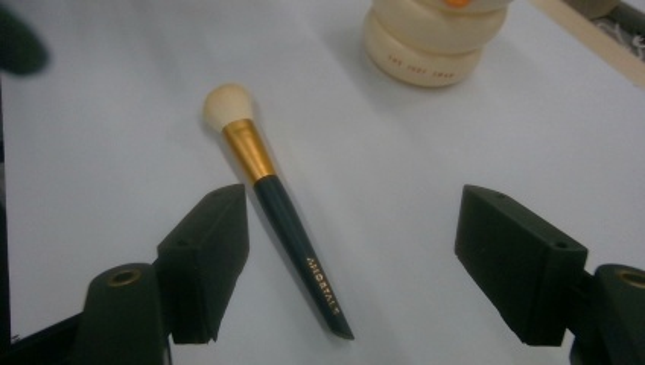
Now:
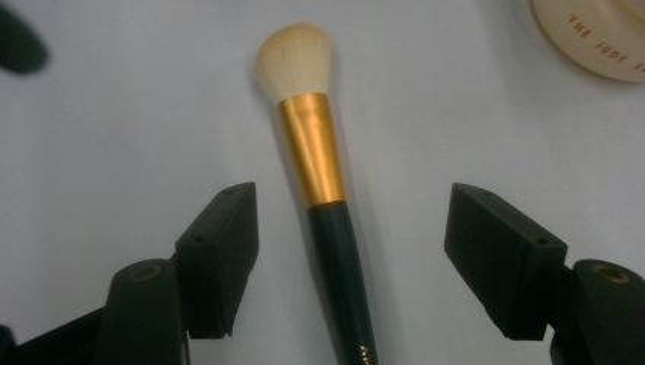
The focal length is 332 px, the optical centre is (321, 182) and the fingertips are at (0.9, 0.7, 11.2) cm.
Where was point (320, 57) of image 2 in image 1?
[244, 99]
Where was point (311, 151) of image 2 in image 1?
[248, 150]
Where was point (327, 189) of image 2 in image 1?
[262, 167]
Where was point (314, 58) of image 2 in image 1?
[240, 100]
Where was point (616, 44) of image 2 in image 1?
[417, 65]
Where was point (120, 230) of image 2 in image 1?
[114, 236]
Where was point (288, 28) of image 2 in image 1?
[220, 87]
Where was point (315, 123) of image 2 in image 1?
[247, 134]
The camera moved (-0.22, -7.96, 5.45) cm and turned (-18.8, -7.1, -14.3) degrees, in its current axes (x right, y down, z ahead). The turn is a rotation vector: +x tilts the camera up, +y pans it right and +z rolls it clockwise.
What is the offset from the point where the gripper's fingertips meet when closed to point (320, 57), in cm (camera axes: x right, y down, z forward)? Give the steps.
In image 1: (244, 99)
Lens distortion: small
With the camera's turn undone = (244, 99) rotated by (18.8, 7.1, 14.3) degrees = (318, -43)
Parallax in y = -43 - 57 = -100 px
Pixels from centre = -43 - 182 = -225 px
Depth = (focal length × move down - pixels from centre × move ahead) / parallax = (332 × (-7.96) - (-225) × 5.45) / (-100) = (-2642.72 - (-1226.25)) / (-100) = -1416.47 / (-100) = 14.2 cm
Right of the camera = (x - centre x) × depth / focal length = (320 - 321) × 14.2 / 332 = 0.0 cm
Down from the camera = (y - centre y) × depth / focal length = (57 - 182) × 14.2 / 332 = -5.3 cm
Offset = (right, down, depth) - fingertips = (0.0, -5.3, 14.2) - (0.9, 0.7, 11.2) = (-0.9, -6.0, 3.0) cm
Is that point where the fingertips would close? no
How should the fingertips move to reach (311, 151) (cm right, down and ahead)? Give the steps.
In image 1: (248, 150)
Lens distortion: small
With the camera's turn undone = (248, 150) rotated by (18.8, 7.1, 14.3) degrees = (310, 21)
Parallax in y = 21 - 151 = -130 px
Pixels from centre = 21 - 182 = -161 px
Depth = (focal length × move down - pixels from centre × move ahead) / parallax = (332 × (-7.96) - (-161) × 5.45) / (-130) = (-2642.72 - (-877.45)) / (-130) = -1765.27 / (-130) = 13.6 cm
Right of the camera = (x - centre x) × depth / focal length = (311 - 321) × 13.6 / 332 = -0.4 cm
Down from the camera = (y - centre y) × depth / focal length = (151 - 182) × 13.6 / 332 = -1.3 cm
Offset = (right, down, depth) - fingertips = (-0.4, -1.3, 13.6) - (0.9, 0.7, 11.2) = (-1.3, -2.0, 2.4) cm
Is that point where the fingertips would close? no
